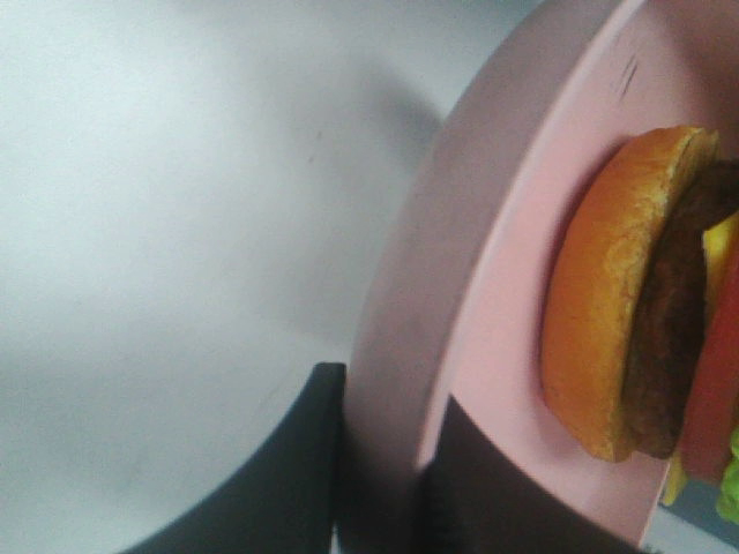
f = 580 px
In this photo, does the spot at pixel (84, 412) lie less than 15 in from the point the shot was taken from? Yes.
In this picture, how far from the camera is the spot at pixel (112, 179) in inches? 7.1 in.
Let me know the depth of the spot at pixel (463, 493). (in inches) 2.8 in.
Identify the one closer to the camera: the spot at pixel (516, 416) or the spot at pixel (238, 414). The spot at pixel (516, 416).
Between the spot at pixel (110, 22) and the spot at pixel (367, 111), what's closest to the camera? The spot at pixel (110, 22).
